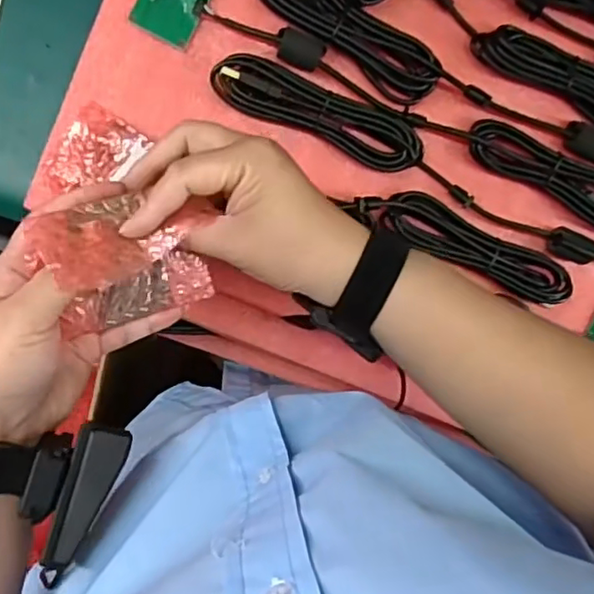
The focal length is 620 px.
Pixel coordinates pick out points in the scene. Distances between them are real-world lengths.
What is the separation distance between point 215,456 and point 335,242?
13.0cm

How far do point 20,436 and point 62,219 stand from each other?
4.52 inches

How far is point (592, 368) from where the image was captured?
0.31 metres

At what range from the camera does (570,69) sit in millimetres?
460

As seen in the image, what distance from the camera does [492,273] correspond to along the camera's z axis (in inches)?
18.46

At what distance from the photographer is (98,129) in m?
0.43

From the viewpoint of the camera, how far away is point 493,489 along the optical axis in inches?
15.27

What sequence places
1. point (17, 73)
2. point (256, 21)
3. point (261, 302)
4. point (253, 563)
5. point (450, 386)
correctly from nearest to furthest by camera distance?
1. point (253, 563)
2. point (450, 386)
3. point (256, 21)
4. point (261, 302)
5. point (17, 73)

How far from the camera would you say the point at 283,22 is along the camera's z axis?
1.412 feet

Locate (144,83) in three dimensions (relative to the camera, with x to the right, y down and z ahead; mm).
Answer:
(-110, -153, 439)

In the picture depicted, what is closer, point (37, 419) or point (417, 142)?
point (37, 419)

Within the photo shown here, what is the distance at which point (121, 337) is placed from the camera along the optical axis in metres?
0.35

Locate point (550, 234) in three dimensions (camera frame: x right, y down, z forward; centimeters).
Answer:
(18.9, -4.7, 47.8)

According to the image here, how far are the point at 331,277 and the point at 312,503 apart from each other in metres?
0.13

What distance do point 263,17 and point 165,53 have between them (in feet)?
0.24

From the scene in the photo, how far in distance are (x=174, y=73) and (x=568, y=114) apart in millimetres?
292

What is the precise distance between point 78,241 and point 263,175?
0.10 m

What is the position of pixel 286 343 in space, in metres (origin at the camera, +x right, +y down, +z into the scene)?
(-0.009, 0.037, 0.498)

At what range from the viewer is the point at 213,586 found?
0.21 metres

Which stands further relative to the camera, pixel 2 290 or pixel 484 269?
pixel 484 269

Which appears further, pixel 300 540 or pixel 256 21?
pixel 256 21

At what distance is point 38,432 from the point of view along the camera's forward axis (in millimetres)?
316

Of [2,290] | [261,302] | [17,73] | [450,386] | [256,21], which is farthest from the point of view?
[17,73]
